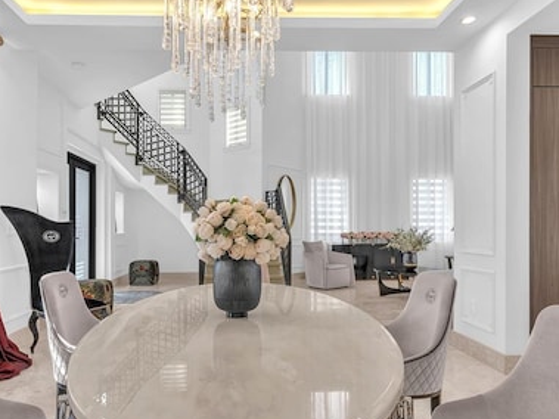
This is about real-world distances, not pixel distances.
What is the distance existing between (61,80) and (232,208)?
4.07 meters

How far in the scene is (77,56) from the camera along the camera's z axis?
4.03 metres

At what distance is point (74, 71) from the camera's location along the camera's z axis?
4.42 m

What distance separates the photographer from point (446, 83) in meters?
9.74

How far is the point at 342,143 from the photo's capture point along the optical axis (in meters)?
9.27

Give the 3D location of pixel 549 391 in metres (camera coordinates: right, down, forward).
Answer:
(0.80, 0.54, 1.35)

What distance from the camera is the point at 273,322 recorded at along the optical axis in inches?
59.8

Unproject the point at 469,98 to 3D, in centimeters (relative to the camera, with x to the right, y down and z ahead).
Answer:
(165, -98, 389)

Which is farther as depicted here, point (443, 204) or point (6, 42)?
point (443, 204)

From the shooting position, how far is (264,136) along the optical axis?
8523 mm

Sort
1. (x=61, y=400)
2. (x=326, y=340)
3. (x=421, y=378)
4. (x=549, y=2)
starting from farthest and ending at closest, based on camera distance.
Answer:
(x=549, y=2) > (x=421, y=378) > (x=326, y=340) > (x=61, y=400)

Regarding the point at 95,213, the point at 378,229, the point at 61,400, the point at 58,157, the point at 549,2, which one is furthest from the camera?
the point at 378,229

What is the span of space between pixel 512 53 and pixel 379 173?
19.6 feet

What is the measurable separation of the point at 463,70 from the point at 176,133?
621cm

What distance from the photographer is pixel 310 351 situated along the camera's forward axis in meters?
1.18

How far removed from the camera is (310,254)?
7.20 metres

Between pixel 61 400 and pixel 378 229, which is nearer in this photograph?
pixel 61 400

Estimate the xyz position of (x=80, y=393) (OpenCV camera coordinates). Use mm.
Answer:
(-421, 387, 841)

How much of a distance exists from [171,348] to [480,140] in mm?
3380

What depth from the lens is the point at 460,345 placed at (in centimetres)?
391

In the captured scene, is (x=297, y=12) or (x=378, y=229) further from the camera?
(x=378, y=229)

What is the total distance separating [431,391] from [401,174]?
7.98 metres

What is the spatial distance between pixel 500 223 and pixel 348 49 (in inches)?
80.6
